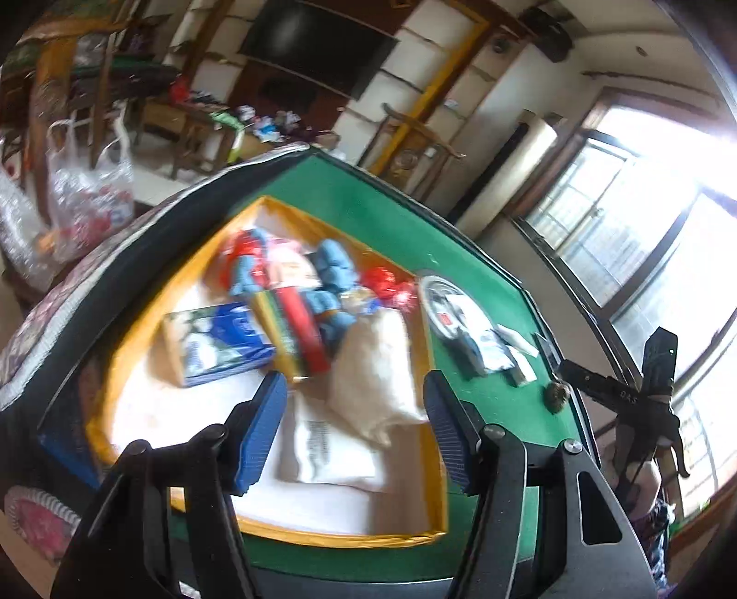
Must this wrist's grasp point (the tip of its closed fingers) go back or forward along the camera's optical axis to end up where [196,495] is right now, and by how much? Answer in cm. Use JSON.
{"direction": "back", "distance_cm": 8.2}

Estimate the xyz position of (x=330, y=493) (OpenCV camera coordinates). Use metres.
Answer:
(-0.016, 0.129, 0.163)

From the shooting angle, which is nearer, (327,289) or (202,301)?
(202,301)

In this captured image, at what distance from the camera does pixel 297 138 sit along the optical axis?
2.06 metres

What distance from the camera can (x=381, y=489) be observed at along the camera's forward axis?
0.18m

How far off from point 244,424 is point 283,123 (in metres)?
2.58

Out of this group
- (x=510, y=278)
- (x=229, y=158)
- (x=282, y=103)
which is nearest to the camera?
(x=510, y=278)

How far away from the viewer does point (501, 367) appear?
39.3 cm

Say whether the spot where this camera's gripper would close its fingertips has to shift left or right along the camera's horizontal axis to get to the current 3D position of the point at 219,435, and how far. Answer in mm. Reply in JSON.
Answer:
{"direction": "left", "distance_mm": 39}

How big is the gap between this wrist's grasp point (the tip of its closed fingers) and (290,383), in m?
0.09

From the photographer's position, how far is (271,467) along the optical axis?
157mm

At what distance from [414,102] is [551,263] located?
1.68 metres

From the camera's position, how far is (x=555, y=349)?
0.66 m

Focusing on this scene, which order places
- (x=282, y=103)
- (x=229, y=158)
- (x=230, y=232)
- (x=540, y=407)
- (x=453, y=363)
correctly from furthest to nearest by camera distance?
(x=282, y=103) > (x=229, y=158) > (x=540, y=407) > (x=453, y=363) > (x=230, y=232)

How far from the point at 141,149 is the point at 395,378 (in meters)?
2.46

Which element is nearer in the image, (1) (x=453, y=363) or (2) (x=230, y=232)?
(2) (x=230, y=232)

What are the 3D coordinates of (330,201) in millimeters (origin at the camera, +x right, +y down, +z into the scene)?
(-45, -189, 502)

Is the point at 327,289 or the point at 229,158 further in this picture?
the point at 229,158

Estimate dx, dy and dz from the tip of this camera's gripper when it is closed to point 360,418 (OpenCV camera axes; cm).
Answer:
(0.5, 4.8, 6.4)

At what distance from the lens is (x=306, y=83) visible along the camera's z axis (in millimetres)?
1859

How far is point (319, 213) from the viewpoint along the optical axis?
0.44 metres

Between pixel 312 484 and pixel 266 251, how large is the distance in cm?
20.1

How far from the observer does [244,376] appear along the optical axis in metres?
0.19

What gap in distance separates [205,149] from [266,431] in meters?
2.14

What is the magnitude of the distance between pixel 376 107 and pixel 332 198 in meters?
2.08

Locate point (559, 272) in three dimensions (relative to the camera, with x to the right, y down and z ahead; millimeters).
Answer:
(1311, -204, 1470)

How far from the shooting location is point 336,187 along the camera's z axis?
0.58 m
